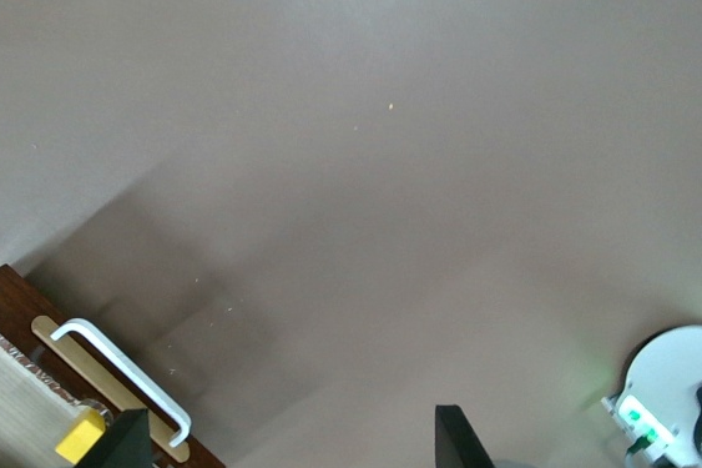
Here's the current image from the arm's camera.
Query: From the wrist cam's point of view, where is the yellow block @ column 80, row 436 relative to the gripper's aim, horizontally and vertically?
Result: 8.8 inches left / 6.4 inches down
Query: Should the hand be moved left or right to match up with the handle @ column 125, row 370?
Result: left
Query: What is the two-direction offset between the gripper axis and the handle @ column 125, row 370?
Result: 7.1 inches left / 3.9 inches down
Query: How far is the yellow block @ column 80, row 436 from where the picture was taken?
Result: about 18.1 inches
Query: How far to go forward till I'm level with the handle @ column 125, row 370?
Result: about 11.5 inches
